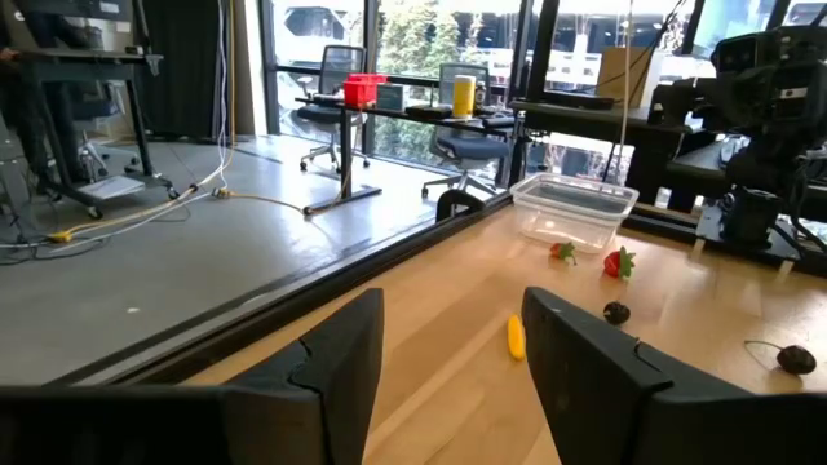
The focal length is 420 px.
Question: Work out how much the end effector should move sideways and vertically to point at the dark berry at (615, 311).
Options: 200 millimetres right and 171 millimetres up | 200 millimetres right and 171 millimetres down | 200 millimetres left and 171 millimetres down | 200 millimetres left and 171 millimetres up
Answer: 200 millimetres right and 171 millimetres down

Question: How far ahead along the tool axis is the dark berry at (615, 311) from the TCP?
Options: 1214 millimetres | 145 millimetres | 294 millimetres | 597 millimetres
Answer: 294 millimetres

